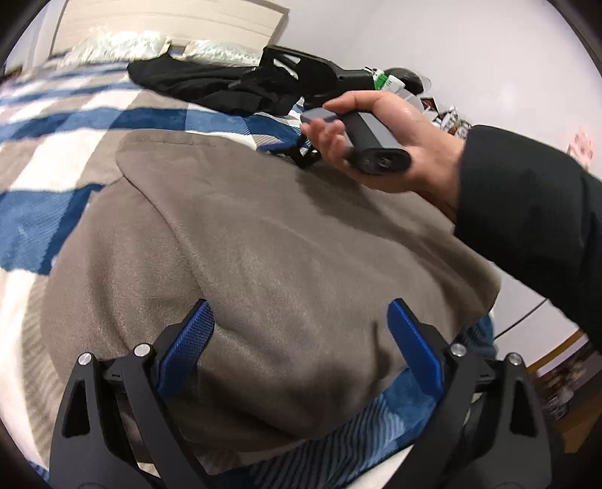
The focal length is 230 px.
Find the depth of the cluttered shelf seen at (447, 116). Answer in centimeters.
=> 89.1 cm
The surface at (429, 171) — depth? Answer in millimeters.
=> 147 mm
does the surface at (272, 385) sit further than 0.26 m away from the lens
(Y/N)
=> N
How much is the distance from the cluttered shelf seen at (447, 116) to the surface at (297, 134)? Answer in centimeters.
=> 91.9 cm
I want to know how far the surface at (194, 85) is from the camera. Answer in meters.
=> 0.437 m
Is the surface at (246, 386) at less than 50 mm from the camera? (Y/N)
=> N
